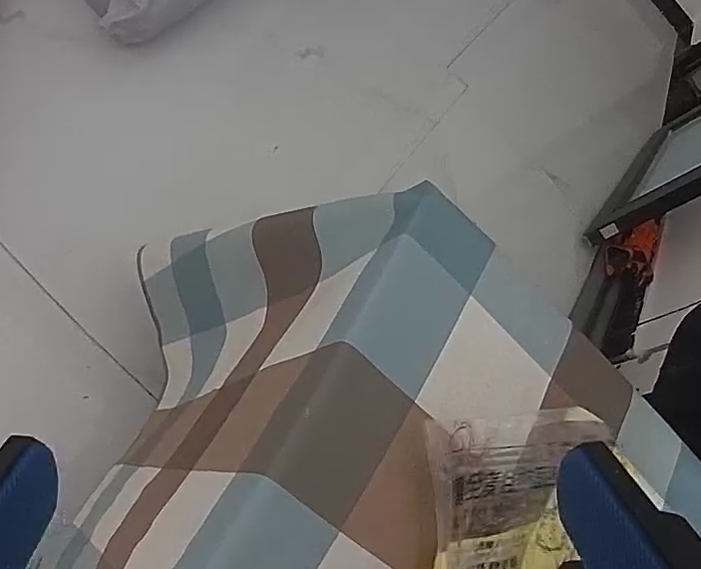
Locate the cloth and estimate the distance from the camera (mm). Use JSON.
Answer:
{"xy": [255, 547], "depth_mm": 197}

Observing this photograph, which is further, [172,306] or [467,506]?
[172,306]

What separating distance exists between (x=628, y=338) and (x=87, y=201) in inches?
33.28

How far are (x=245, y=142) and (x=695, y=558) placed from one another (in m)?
0.759

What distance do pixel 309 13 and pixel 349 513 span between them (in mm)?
875

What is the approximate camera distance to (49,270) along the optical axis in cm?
59.3

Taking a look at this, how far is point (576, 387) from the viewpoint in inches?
12.11

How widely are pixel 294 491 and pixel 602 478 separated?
13.6 cm

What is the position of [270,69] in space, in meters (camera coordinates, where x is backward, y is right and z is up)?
(-0.837, -0.111, 0.308)

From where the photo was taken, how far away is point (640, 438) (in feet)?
1.073

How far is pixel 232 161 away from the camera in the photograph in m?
0.756

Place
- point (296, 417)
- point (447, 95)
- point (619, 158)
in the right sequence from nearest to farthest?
point (296, 417)
point (447, 95)
point (619, 158)

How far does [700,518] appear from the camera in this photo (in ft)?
1.126

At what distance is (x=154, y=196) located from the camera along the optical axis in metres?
0.683

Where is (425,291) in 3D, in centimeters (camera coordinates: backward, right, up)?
(-27.1, 3.3, -0.3)

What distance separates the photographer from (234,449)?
0.801 feet

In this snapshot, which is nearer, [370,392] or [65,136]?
[370,392]

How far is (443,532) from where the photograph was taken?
0.239m
